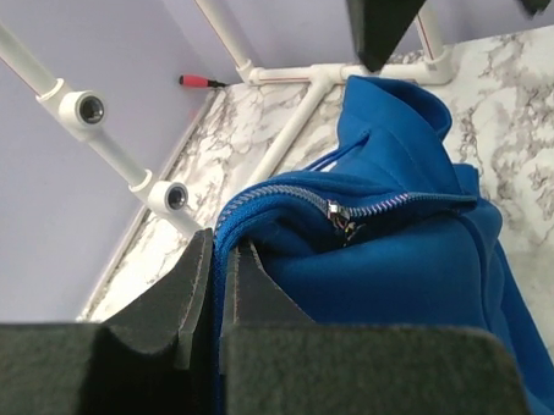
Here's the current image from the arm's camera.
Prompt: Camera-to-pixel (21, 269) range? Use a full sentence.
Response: In this image, the depth of pixel (21, 269) is roughly 67.4 centimeters.

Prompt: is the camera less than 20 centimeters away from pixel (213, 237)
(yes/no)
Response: Yes

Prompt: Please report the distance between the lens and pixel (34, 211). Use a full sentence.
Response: The camera depth at pixel (34, 211) is 68.9 centimeters.

